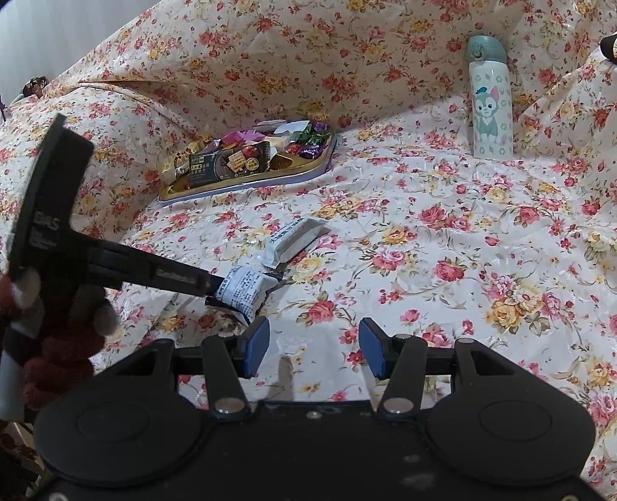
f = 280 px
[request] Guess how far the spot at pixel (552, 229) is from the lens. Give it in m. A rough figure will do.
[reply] 0.22
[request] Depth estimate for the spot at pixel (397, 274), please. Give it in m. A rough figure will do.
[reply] 0.24
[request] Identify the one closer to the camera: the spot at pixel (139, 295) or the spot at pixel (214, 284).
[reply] spot at pixel (214, 284)
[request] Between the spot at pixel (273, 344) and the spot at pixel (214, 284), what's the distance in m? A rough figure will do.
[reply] 0.07
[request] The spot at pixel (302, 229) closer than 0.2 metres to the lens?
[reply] No
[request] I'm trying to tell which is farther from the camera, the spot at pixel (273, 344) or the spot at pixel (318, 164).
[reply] spot at pixel (318, 164)
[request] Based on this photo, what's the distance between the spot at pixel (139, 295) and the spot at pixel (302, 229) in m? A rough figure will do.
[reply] 0.21
